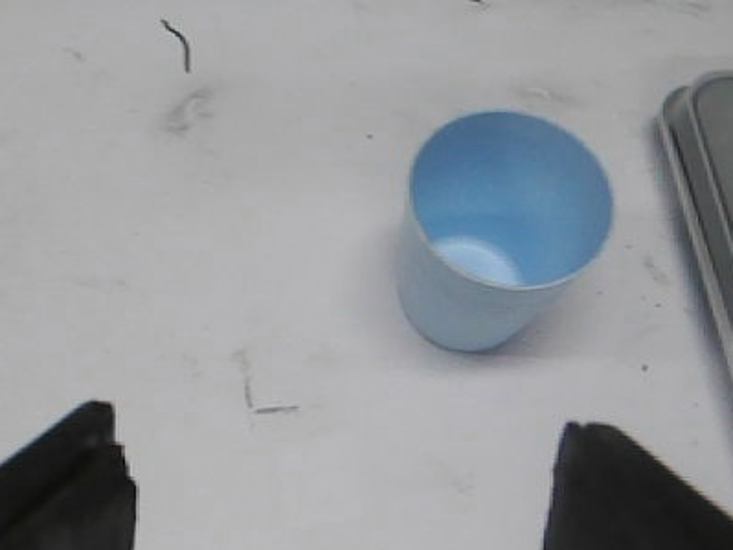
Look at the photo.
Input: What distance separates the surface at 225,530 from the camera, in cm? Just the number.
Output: 33.8
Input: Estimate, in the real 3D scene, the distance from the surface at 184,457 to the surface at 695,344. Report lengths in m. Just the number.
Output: 0.222
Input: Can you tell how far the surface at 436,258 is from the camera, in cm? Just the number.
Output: 31.5
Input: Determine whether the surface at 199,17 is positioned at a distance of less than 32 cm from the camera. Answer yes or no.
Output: no
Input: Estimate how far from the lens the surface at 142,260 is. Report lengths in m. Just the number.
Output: 0.386
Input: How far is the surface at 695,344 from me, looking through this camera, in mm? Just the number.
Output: 396
